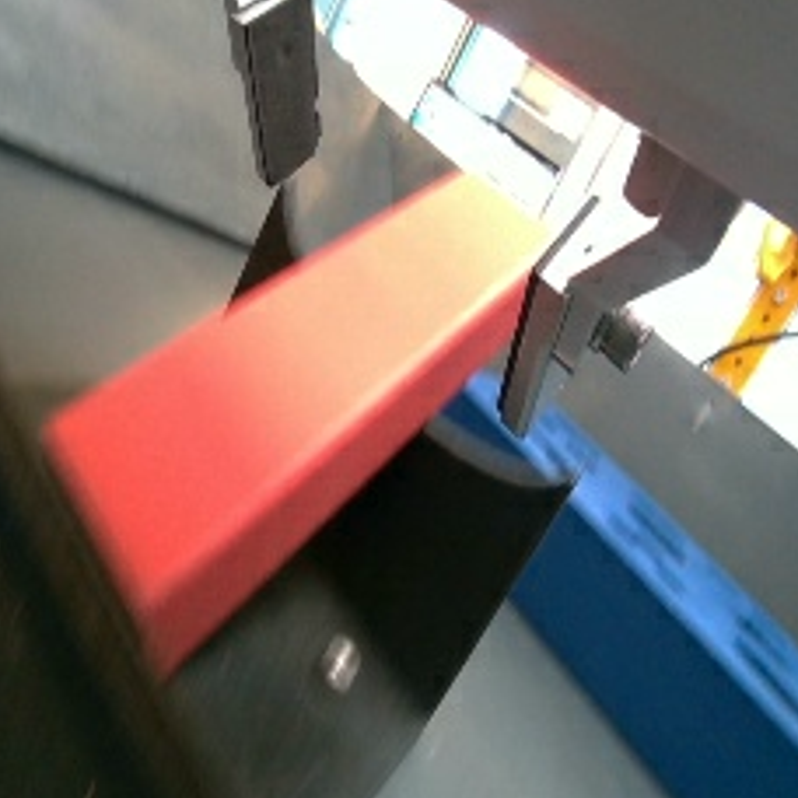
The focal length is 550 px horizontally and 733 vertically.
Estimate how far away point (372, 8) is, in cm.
207.7
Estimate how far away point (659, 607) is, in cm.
23.5
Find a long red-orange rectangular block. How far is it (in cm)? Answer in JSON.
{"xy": [197, 470], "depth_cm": 10.8}
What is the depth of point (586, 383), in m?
0.547
